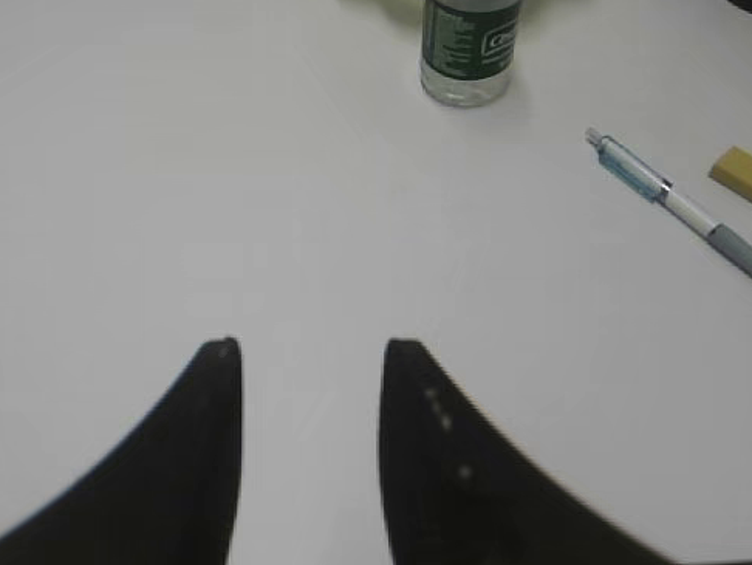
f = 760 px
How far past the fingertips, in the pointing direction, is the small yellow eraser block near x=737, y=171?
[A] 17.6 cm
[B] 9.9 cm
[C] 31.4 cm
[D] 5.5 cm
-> C
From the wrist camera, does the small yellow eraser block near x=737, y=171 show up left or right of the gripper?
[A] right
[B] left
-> A
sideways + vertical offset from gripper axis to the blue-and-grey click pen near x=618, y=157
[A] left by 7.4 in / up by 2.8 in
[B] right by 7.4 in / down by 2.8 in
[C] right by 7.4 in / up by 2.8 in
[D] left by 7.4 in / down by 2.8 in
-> B
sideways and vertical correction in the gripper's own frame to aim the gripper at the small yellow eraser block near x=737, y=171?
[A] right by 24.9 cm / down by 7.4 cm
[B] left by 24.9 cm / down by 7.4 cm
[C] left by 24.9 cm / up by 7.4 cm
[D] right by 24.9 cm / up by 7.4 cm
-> A
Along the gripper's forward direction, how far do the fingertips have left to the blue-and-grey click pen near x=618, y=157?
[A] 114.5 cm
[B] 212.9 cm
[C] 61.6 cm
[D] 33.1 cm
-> D
